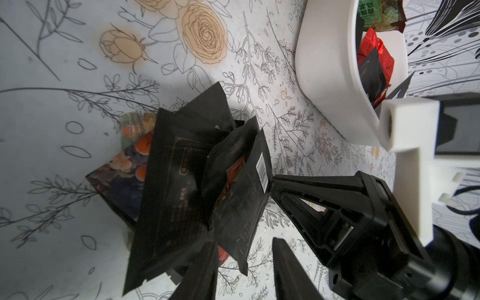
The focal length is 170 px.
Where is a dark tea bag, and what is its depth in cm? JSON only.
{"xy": [237, 213], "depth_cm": 11.3}
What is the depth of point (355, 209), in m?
0.12
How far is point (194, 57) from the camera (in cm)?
12.0
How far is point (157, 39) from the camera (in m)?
0.10
